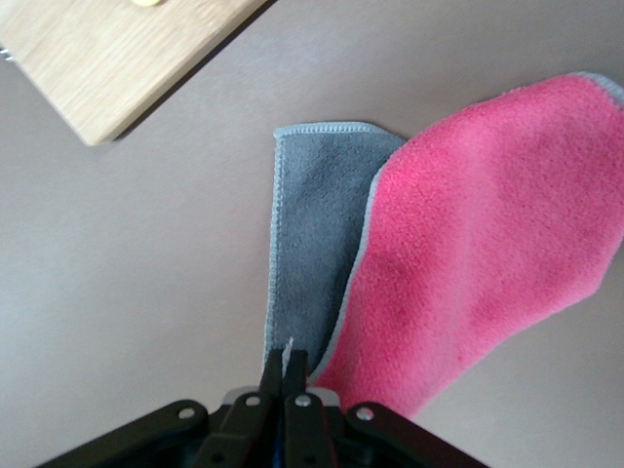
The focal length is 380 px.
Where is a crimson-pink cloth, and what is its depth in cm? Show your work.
Position in the image: (494, 214)
Endpoints: (403, 147), (526, 328)
Span in the image = √((526 − 403)² + (328 − 147)²) = 219 px
Actual span ≈ 10.6 cm
Depth = focal length × actual span ÷ span in the image = 380 × 10.6 ÷ 219 = 18.4 cm
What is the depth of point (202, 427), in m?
0.109
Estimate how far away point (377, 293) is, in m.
0.162
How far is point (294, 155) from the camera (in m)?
0.194
